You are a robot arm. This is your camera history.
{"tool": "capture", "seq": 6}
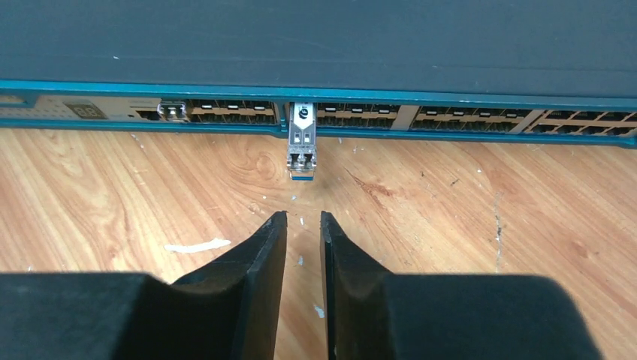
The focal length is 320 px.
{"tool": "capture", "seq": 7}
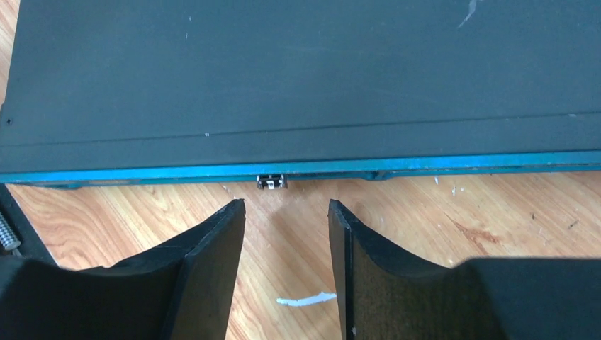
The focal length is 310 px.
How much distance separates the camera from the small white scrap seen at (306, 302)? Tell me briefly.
171mm.
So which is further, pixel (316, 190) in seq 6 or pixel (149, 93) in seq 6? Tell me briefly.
pixel (316, 190) in seq 6
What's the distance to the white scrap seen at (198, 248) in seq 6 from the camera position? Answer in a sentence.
That's 169mm.
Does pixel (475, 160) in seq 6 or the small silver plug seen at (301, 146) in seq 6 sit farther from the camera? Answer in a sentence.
Pixel (475, 160) in seq 6 sits farther back.
